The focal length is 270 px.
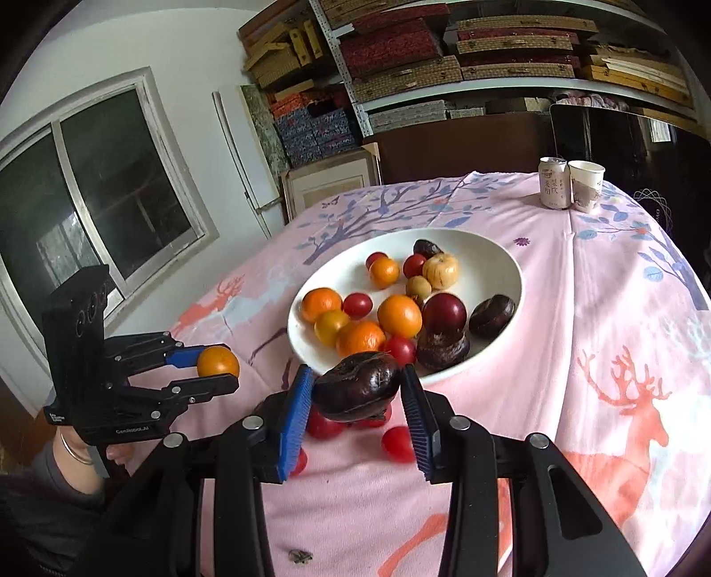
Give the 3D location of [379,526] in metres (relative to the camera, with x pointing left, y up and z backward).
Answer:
(-0.014, -0.147, -0.134)

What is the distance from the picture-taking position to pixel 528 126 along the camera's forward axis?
808mm

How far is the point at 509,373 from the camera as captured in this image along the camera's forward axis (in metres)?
0.196

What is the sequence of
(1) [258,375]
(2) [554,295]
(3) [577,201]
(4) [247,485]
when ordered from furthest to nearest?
(3) [577,201]
(1) [258,375]
(2) [554,295]
(4) [247,485]

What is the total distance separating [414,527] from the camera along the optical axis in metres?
0.127

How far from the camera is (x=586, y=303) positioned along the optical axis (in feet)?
0.697

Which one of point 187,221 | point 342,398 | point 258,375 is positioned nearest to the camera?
point 342,398

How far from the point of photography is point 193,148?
1.101m

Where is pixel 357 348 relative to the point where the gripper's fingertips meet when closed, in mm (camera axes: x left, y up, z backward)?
(1, -2, -99)

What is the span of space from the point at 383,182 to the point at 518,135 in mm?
719

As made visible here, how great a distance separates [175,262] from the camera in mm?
1173

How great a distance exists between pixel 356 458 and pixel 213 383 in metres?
0.121

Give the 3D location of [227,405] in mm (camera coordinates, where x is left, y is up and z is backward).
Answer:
(145, -114, -265)

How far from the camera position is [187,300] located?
1.188 metres

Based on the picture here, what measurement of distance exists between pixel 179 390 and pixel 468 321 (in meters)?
0.253

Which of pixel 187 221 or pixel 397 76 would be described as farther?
pixel 187 221

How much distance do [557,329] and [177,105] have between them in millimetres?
1756

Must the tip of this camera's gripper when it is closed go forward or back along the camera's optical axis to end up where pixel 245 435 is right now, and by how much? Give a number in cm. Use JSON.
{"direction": "back", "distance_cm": 5.9}

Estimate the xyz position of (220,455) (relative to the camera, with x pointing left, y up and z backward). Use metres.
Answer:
(0.038, -0.042, -0.060)

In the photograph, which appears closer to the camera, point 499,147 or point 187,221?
point 499,147

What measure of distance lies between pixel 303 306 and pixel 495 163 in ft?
3.762

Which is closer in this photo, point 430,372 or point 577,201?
point 430,372

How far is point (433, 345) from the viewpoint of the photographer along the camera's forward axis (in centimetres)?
21.0

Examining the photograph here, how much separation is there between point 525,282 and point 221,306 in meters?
0.484

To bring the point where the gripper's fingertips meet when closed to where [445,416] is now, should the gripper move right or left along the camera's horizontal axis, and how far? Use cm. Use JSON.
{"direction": "right", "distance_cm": 2.8}

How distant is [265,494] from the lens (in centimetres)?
16.9

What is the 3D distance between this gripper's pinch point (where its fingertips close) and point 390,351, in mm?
94
